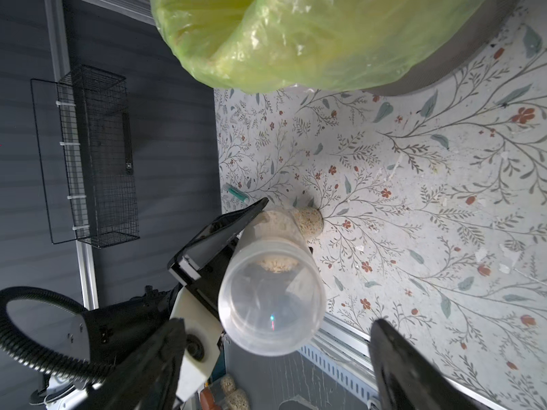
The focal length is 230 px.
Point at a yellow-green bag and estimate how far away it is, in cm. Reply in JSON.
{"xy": [256, 46], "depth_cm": 11.6}
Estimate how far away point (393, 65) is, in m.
0.147
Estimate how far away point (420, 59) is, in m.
0.149
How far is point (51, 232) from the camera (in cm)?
54.7
